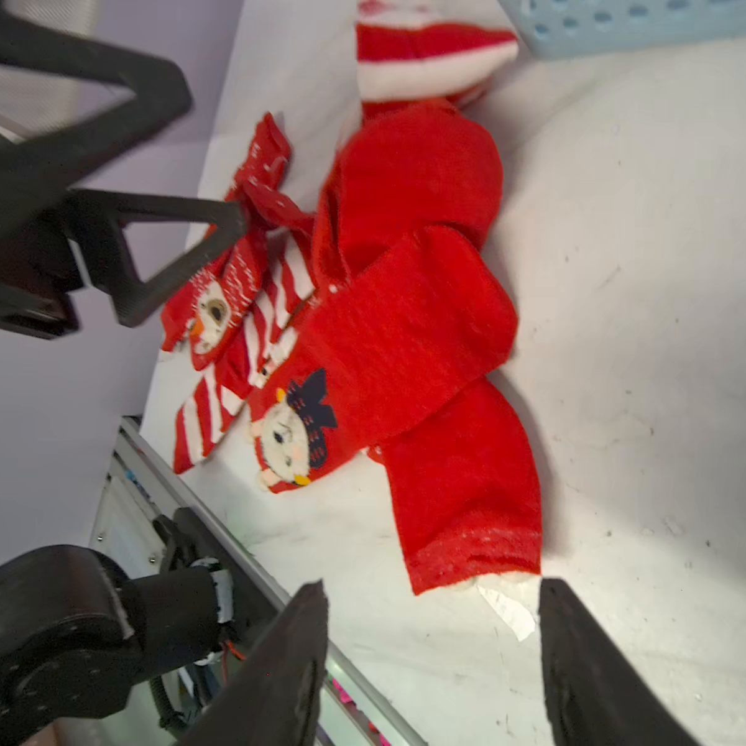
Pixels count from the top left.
Compared with the jaws, is the pale blue perforated plastic basket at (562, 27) on the left or the right?

Right.

For a student exercise: find the displacement, in the gripper frame, from the fingertips to the Santa sock at (413, 332).

Left by 10 mm; up by 4 mm; forward by 140 mm.

According to the camera on the gripper, do we move up or down to point at the pale blue perforated plastic basket?

Up.

